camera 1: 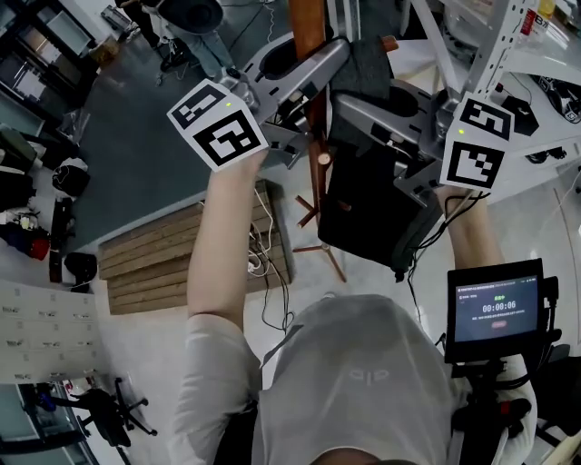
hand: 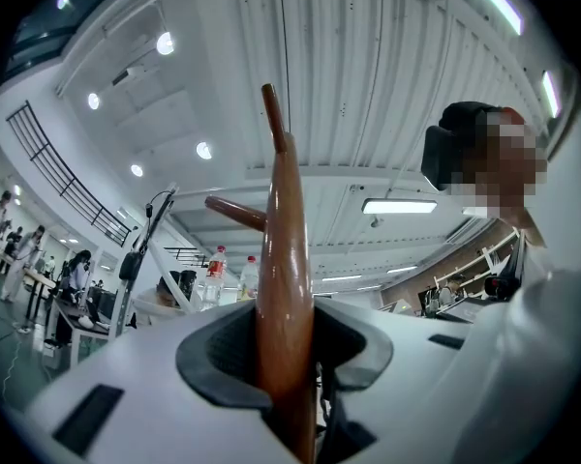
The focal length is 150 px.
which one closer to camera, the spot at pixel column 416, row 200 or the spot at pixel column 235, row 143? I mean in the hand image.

The spot at pixel column 235, row 143.

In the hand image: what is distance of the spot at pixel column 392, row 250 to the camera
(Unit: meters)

3.39 m.

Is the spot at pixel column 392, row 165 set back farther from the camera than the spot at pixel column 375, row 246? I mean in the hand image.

No.

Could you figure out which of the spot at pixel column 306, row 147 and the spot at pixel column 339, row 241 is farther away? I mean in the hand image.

The spot at pixel column 339, row 241.

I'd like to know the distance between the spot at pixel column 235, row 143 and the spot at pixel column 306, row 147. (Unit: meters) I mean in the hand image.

0.71 m.

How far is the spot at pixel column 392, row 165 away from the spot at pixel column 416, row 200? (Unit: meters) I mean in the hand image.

0.58 m.

